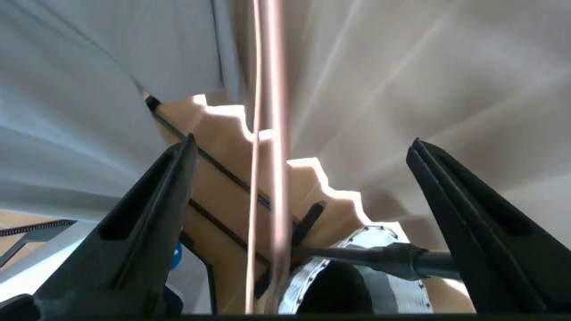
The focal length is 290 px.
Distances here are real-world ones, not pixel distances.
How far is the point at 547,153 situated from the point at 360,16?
12.20 inches

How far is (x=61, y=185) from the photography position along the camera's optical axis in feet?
1.221

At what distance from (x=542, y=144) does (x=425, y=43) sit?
0.689ft

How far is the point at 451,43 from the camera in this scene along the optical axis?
0.318m

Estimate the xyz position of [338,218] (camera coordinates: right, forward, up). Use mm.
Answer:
(184, 994, -191)

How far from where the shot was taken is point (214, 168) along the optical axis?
0.961m

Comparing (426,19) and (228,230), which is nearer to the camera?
(426,19)

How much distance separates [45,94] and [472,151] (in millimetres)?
570

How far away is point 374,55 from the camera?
1.301 ft

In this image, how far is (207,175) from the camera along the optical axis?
95.6 cm

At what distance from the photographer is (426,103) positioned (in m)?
0.426

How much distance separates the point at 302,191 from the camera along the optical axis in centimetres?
97.8

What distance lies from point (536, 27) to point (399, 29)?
0.420 feet

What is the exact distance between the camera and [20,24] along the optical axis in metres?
0.256

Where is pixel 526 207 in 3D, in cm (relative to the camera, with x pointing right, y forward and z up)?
(43.4, 51.2, -8.0)

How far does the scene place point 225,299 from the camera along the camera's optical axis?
0.902 meters

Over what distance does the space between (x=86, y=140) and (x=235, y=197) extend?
1.990 feet

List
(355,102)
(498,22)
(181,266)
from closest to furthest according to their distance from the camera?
(498,22) → (355,102) → (181,266)

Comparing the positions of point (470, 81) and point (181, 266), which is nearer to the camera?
point (470, 81)

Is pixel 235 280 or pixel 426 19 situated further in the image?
pixel 235 280

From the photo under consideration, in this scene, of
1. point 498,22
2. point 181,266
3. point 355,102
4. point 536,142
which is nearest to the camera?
point 498,22

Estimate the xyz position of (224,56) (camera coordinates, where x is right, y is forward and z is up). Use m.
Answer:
(-0.137, 0.652, 0.240)

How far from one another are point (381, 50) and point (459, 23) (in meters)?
0.102
